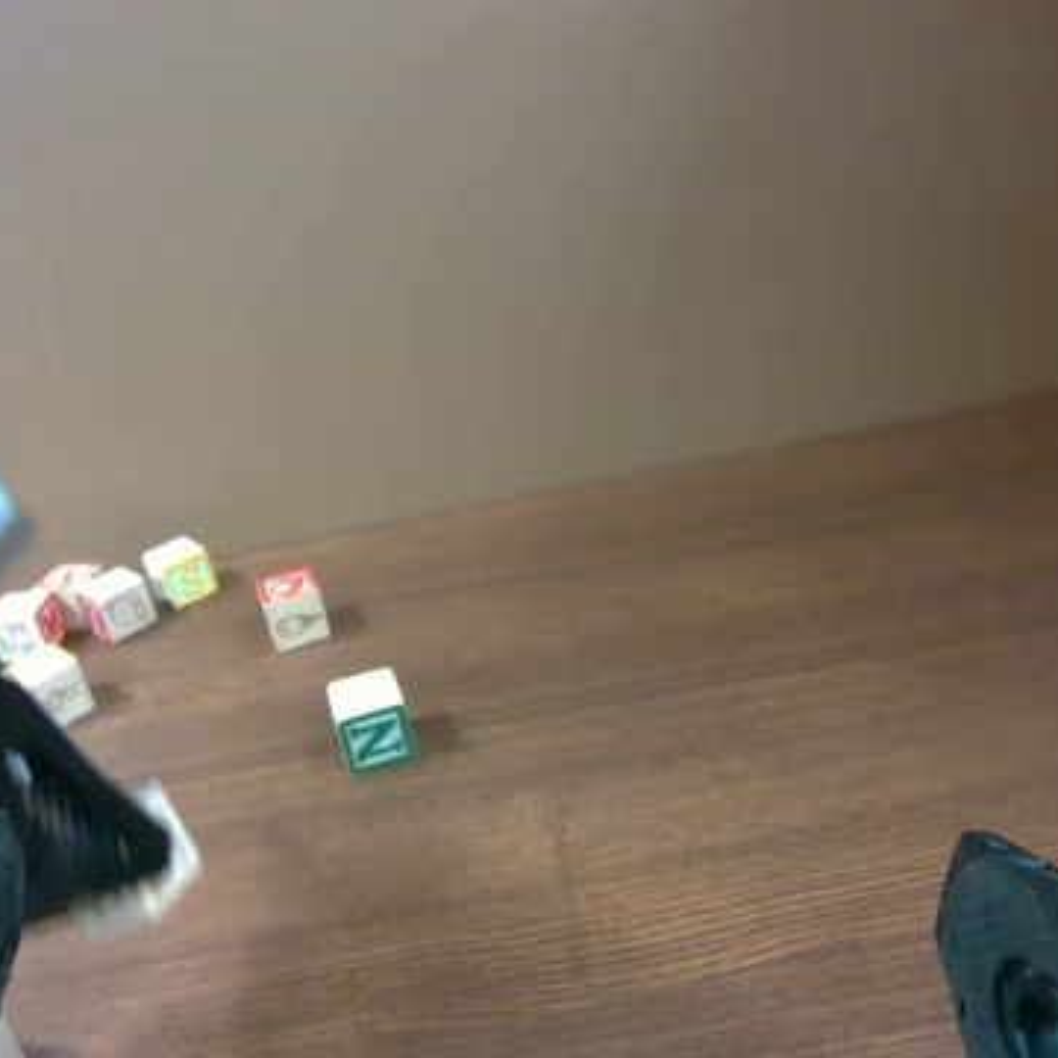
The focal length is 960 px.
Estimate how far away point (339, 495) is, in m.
0.630
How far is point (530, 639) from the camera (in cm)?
48.2
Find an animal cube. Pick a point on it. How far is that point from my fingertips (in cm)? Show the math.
Where the fingertips would meet: pixel (478, 877), depth ~ 9.5 cm
Animal cube: pixel (362, 695), depth ~ 40.9 cm
Ahead = object depth - fingertip depth = 40.9 - 9.5 = 31.4 cm
Right of the fingertips ~ -5.0 cm
Down from the fingertips ~ 3.7 cm
Straight-line distance = sqrt(ahead**2 + right**2 + down**2) = sqrt(31.4**2 + (-5.0)**2 + 3.7**2) = 32.0 cm
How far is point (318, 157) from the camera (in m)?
0.540
